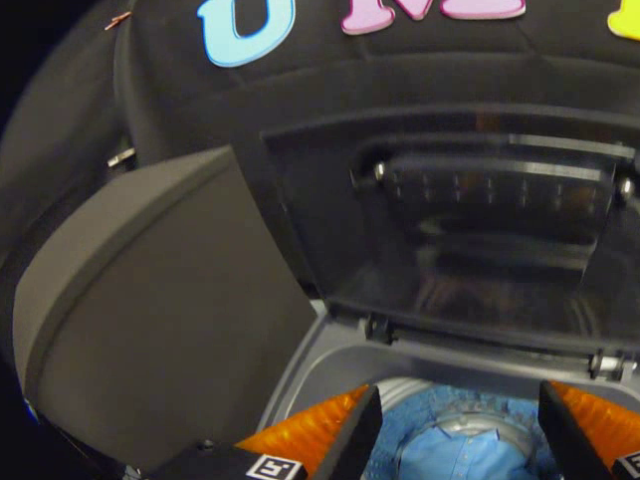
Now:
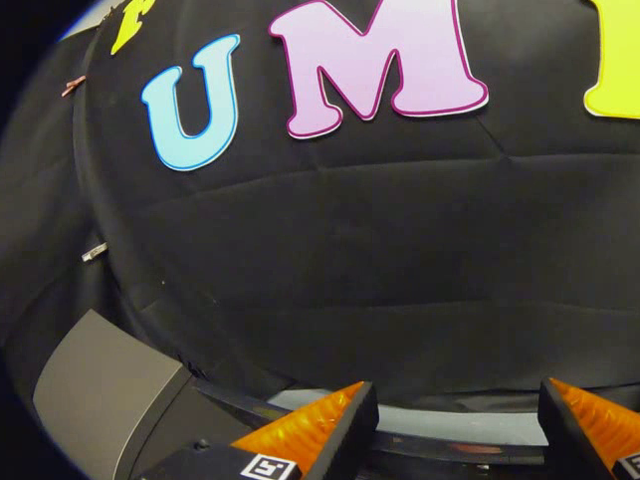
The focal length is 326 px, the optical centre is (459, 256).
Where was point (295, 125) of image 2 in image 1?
[349, 23]
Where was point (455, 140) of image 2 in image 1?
[494, 40]
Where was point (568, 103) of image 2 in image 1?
[594, 21]
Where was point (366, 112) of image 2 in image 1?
[417, 13]
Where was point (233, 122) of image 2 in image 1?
[289, 23]
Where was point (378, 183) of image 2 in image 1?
[421, 71]
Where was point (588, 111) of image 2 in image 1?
[611, 30]
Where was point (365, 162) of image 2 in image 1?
[411, 53]
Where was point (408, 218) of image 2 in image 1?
[445, 103]
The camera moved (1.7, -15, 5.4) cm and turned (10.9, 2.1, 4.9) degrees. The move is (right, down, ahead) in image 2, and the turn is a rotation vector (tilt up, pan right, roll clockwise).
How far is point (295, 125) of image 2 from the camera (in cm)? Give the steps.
Match in image 1: (349, 23)
Lens distortion: too large to triangulate
Estimated depth ≈ 49.2 cm
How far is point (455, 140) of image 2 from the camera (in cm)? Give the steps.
Match in image 1: (494, 40)
Lens distortion: too large to triangulate
Estimated depth ≈ 50.6 cm
